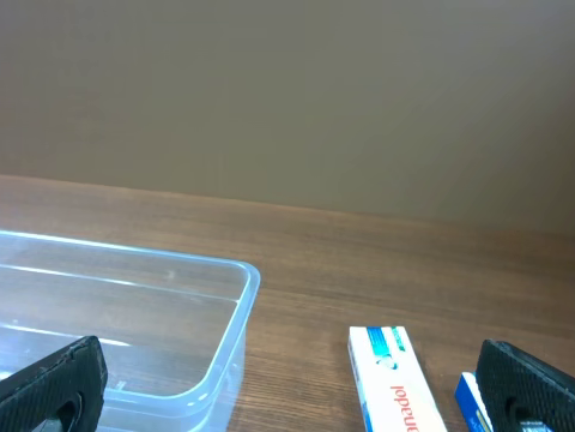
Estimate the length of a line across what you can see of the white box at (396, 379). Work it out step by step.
Physical size: about 5.4 cm
Edges: (357, 388), (422, 374)
Apparent size = sqrt((422 - 357)^2 + (388 - 374)^2) = 66 px
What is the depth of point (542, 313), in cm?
42.9
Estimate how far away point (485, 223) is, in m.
0.617
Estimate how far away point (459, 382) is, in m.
0.334
